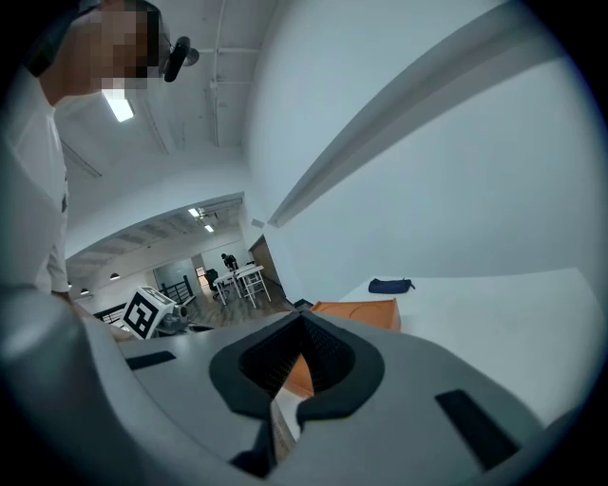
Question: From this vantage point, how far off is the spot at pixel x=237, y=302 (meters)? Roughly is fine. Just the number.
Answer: 3.5

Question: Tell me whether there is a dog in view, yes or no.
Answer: No, there isn't.

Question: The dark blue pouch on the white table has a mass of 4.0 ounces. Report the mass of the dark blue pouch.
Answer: 4.0 ounces

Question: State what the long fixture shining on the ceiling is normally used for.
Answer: Lighting the room

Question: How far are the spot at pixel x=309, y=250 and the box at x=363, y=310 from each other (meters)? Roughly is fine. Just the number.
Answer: 1.3

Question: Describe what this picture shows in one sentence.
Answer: A fisheye view from a gripper shows a white table with an orange tray-like object and a dark blue pouch, with a person in a white shirt at the left and a large room behind.

